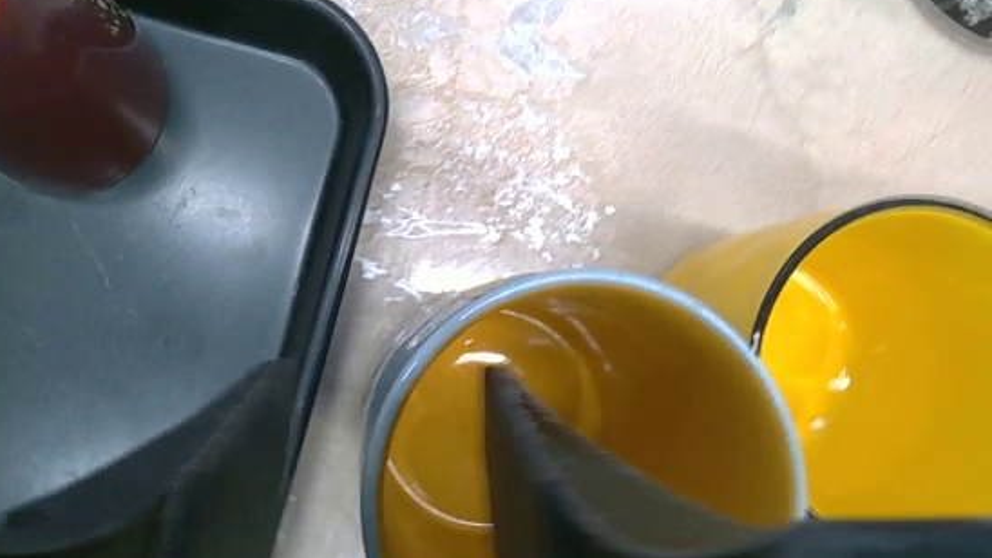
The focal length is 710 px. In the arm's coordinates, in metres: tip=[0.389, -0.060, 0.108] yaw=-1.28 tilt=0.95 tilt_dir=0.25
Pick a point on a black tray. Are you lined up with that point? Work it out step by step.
Black tray: pixel (196, 191)
Going straight down, the gripper lands at: (385, 385)
Gap right in the picture ≈ -0.063 m
Gap up in the picture ≈ 0.059 m
Picture right, in the arm's axes = (cos(yaw), sin(yaw)) = (cos(-1.28), sin(-1.28)) = (0.287, -0.958)
Picture up, in the arm's axes = (-sin(yaw), cos(yaw)) = (0.958, 0.287)
Move = gap right × picture right + gap up × picture up = -0.063 × (0.287, -0.958) + 0.059 × (0.958, 0.287) = (0.038, 0.077) m
New position = tip + move = (0.389, -0.060) + (0.038, 0.077) = (0.427, 0.017) m
Length of the move = √(0.038² + 0.077²) = 0.086 m
Lined up (within 0.02 m)? 0.086 ≥ 0.02, so no
